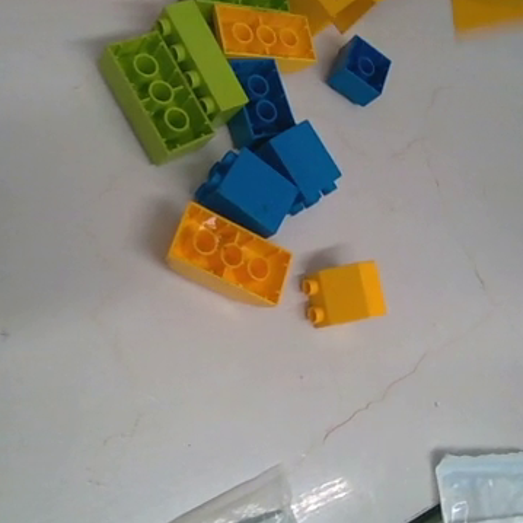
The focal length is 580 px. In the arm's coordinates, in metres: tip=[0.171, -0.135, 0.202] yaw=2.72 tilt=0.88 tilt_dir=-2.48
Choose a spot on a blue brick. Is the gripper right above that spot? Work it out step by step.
Blue brick: pixel (359, 72)
Spot straight below the gripper: (65, 435)
Offset right in the picture ≈ 0.157 m
Offset up in the picture ≈ 0.220 m
Picture right, in the arm's axes = (cos(yaw), sin(yaw)) = (cos(2.72), sin(2.72)) = (-0.912, 0.409)
Picture up, in the arm's axes = (-sin(yaw), cos(yaw)) = (-0.409, -0.912)
Move = offset right × picture right + offset up × picture up = 0.157 × (-0.912, 0.409) + 0.220 × (-0.409, -0.912) = (-0.233, -0.136) m
New position = tip + move = (0.171, -0.135) + (-0.233, -0.136) = (-0.062, -0.271) m
Length of the move = √((-0.233)² + (-0.136)²) = 0.270 m
Lined up (within 0.02 m)? 0.270 ≥ 0.02, so no
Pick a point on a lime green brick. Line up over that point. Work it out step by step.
Lime green brick: pixel (144, 79)
Spot straight below the gripper: (65, 435)
Offset right in the picture ≈ 0.019 m
Offset up in the picture ≈ 0.175 m
Picture right, in the arm's axes = (cos(yaw), sin(yaw)) = (cos(2.72), sin(2.72)) = (-0.912, 0.409)
Picture up, in the arm's axes = (-sin(yaw), cos(yaw)) = (-0.409, -0.912)
Move = offset right × picture right + offset up × picture up = 0.019 × (-0.912, 0.409) + 0.175 × (-0.409, -0.912) = (-0.089, -0.152) m
New position = tip + move = (0.171, -0.135) + (-0.089, -0.152) = (0.082, -0.287) m
Length of the move = √((-0.089)² + (-0.152)²) = 0.176 m
Lined up already (within 0.02 m)? 0.176 ≥ 0.02, so no
